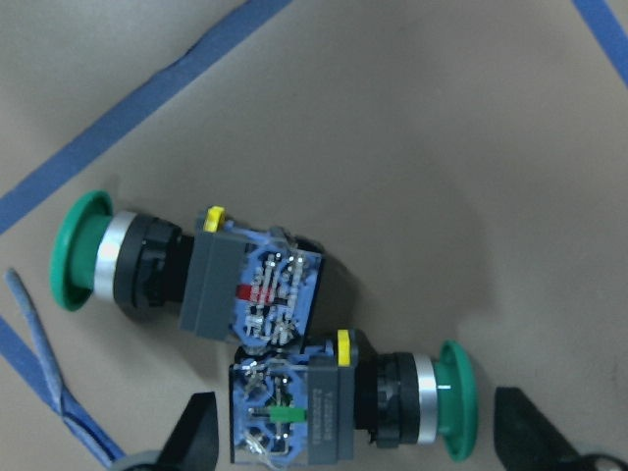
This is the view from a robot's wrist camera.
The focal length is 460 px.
Q1. Give me the fingertip distance to the green cap at x=81, y=231. [millimetres] Roughly is fine.
A1. 104 millimeters

